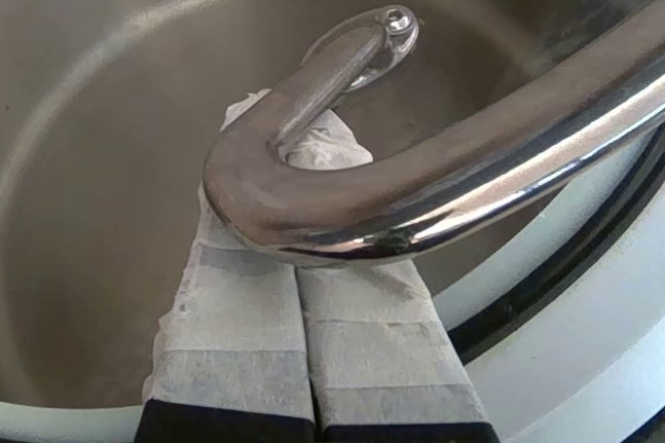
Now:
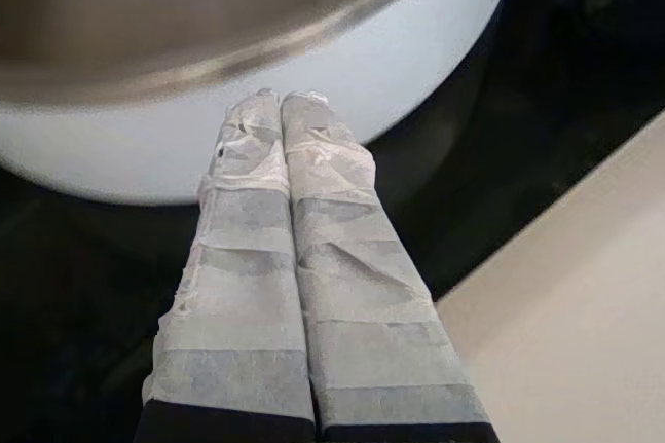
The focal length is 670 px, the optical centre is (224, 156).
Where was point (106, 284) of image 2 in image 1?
out of view
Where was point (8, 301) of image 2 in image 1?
out of view
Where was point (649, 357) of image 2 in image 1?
out of view
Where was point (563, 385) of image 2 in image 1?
out of view
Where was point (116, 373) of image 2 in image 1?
out of view
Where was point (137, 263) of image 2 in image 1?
out of view
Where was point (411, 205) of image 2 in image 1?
out of view
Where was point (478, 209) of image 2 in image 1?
out of view
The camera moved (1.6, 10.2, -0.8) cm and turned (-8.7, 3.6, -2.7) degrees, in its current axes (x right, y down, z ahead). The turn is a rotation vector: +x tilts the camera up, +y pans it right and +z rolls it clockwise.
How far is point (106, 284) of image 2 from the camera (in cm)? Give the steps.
In image 1: out of view, so can't triangulate
Estimated depth ≈ 29.0 cm
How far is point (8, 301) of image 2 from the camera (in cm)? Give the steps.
In image 1: out of view, so can't triangulate
Estimated depth ≈ 29.4 cm
